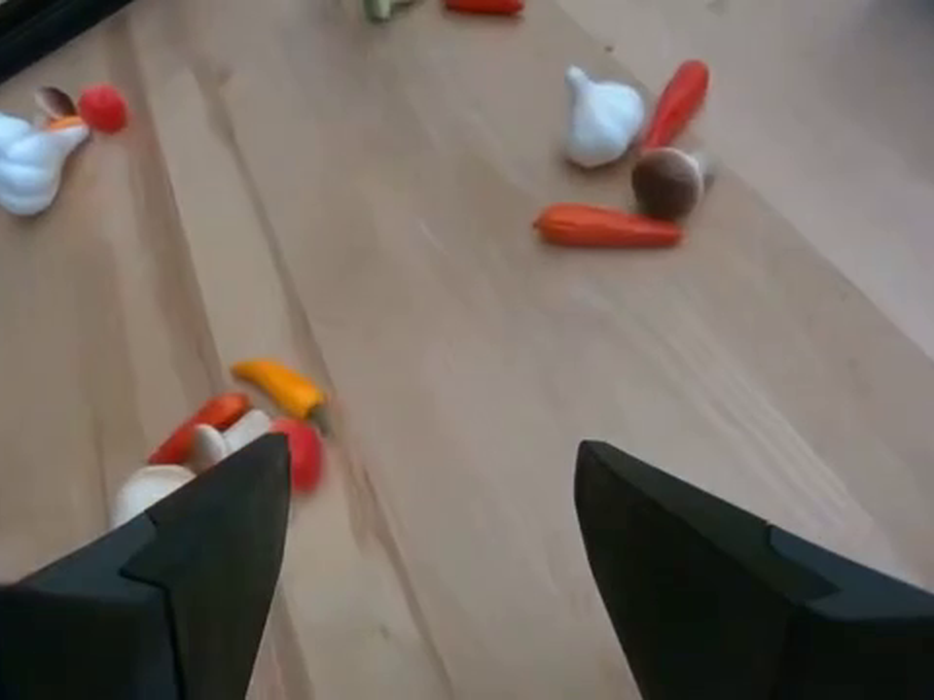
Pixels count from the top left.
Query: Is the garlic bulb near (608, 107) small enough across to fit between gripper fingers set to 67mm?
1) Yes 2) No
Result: 1) Yes
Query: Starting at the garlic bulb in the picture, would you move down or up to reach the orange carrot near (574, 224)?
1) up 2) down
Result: 2) down
